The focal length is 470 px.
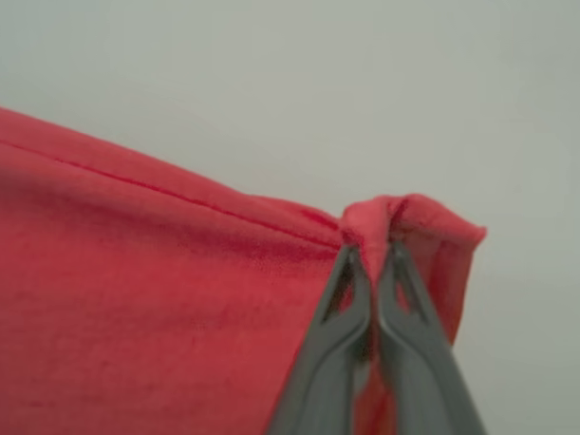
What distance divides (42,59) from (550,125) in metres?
0.42

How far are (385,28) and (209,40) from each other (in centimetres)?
13.8

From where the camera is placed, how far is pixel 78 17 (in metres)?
0.41

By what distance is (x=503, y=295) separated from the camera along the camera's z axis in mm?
338

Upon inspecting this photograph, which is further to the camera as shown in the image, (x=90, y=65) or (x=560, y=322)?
(x=90, y=65)

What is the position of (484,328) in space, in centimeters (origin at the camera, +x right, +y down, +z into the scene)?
(15.5, 8.9, 35.0)

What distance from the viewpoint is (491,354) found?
1.161 feet

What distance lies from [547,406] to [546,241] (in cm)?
14.4

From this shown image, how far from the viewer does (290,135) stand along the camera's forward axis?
1.211ft

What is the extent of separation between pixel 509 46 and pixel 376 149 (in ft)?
0.38

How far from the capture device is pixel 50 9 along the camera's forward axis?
16.51 inches

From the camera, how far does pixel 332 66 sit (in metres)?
0.34

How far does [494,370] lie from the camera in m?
0.36

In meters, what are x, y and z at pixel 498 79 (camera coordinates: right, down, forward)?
(0.143, -0.096, 0.302)

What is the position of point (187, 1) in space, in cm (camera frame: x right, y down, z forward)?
(-7.7, -16.5, 37.2)

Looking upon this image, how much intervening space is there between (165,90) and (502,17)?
0.870 ft

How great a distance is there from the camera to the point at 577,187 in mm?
299

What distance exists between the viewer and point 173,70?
15.44 inches
